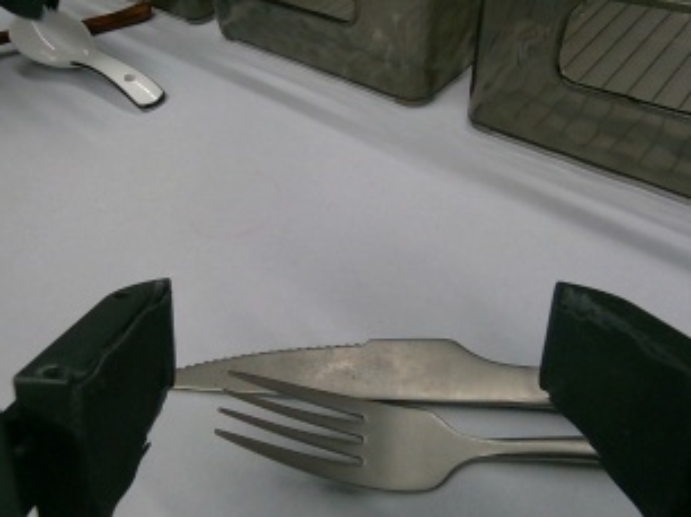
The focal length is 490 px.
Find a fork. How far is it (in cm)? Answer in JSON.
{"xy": [403, 450], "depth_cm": 12.9}
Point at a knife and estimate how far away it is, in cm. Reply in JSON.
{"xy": [407, 369], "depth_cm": 14.4}
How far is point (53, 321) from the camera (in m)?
0.175
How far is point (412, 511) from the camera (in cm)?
12.0
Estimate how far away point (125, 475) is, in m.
0.071
